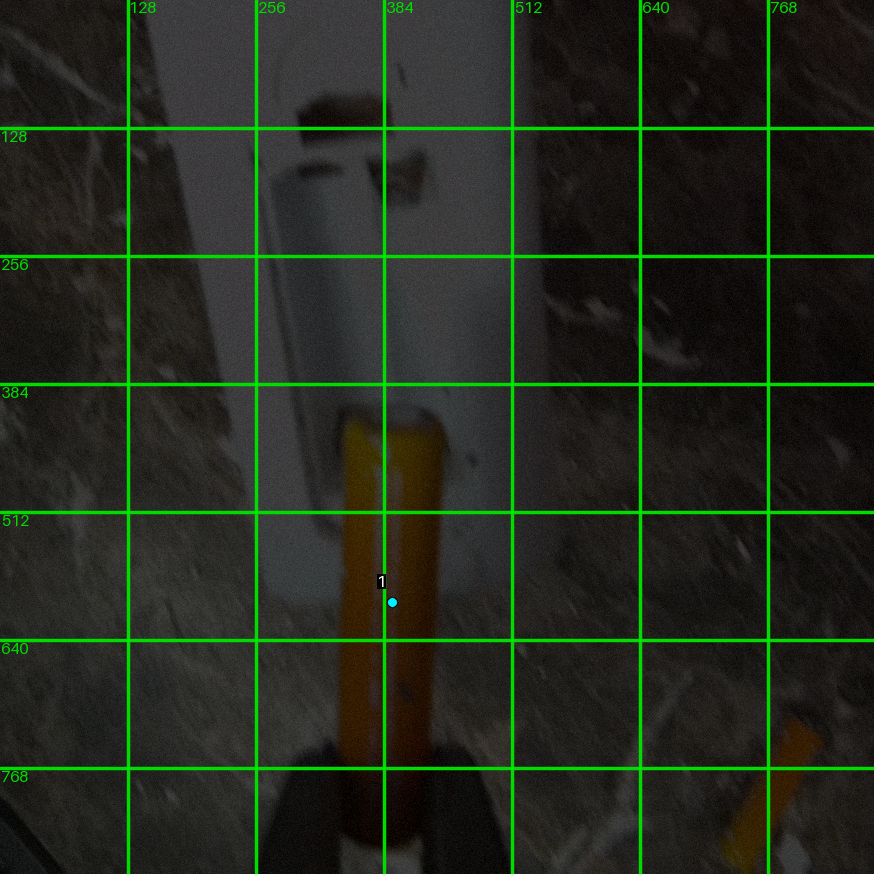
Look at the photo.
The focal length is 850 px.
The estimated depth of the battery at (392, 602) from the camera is 3.3 in.
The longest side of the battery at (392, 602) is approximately 1.7 in.
